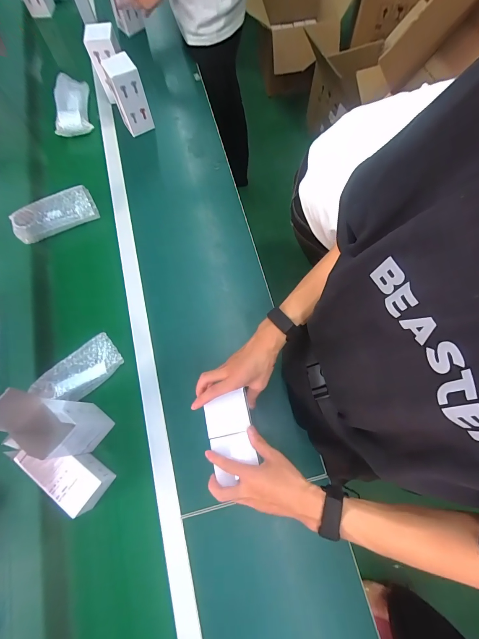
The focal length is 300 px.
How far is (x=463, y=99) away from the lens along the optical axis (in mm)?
219

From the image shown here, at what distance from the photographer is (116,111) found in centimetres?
87.8

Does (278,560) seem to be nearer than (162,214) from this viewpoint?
Yes

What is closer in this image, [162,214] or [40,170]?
[162,214]

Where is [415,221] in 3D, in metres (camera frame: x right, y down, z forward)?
(0.143, -0.080, 0.247)

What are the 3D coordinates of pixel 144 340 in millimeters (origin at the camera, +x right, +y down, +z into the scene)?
(-228, 51, 733)

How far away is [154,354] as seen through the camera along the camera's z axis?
727 mm

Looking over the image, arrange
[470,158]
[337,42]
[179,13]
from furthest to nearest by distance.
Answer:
[337,42], [179,13], [470,158]

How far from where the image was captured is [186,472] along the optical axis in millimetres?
649

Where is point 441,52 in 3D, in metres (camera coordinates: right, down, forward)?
(0.919, -1.215, 1.385)

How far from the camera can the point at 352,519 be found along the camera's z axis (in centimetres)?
36.5

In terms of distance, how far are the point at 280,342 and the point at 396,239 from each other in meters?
0.249

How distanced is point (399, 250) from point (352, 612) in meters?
0.731

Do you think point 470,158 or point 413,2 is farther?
point 413,2

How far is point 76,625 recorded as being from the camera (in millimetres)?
639

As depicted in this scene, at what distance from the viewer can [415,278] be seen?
25.6cm

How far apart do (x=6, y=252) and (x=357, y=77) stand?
1.819 meters

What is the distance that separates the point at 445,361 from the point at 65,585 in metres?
0.866

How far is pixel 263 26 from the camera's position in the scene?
167.3 centimetres

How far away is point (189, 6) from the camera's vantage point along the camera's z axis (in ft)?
2.830

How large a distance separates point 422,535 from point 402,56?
1362 millimetres

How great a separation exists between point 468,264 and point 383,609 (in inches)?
55.20

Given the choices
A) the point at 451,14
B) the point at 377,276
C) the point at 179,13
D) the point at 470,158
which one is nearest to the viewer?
the point at 470,158
